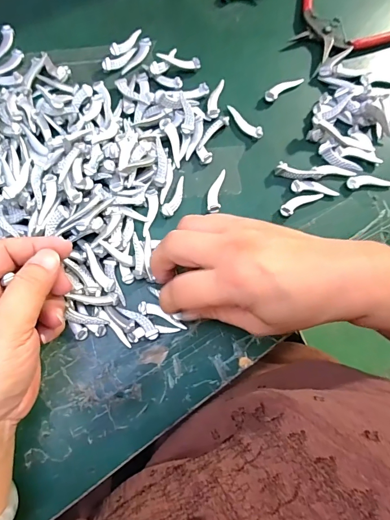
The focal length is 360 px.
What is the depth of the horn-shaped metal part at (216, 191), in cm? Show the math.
Edge pixels: (222, 169), (216, 213)
Real span ≈ 3.6 cm
Apparent span = sqrt((222 - 216)^2 + (213 - 169)^2) = 44 px
Distance = focal length * real span / apparent span = 360 * 3.6 / 44 = 29.5 cm
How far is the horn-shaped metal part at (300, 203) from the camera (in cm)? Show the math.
Edge pixels: (281, 215), (321, 193)
Real span ≈ 3.8 cm
Apparent span = sqrt((321 - 281)^2 + (215 - 193)^2) = 46 px
Distance = focal length * real span / apparent span = 360 * 3.8 / 46 = 29.7 cm
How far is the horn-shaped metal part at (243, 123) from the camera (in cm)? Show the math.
Edge pixels: (226, 109), (263, 136)
Real span ≈ 3.8 cm
Apparent span = sqrt((263 - 226)^2 + (136 - 109)^2) = 46 px
Distance = focal length * real span / apparent span = 360 * 3.8 / 46 = 29.7 cm
